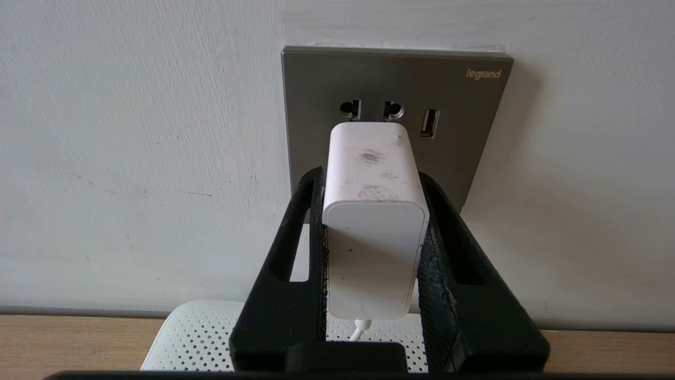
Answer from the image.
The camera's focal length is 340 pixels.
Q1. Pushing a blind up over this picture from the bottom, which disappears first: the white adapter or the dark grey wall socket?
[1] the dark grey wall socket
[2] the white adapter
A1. [2] the white adapter

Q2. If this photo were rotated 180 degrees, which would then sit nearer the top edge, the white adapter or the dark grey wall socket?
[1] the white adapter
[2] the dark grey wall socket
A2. [1] the white adapter

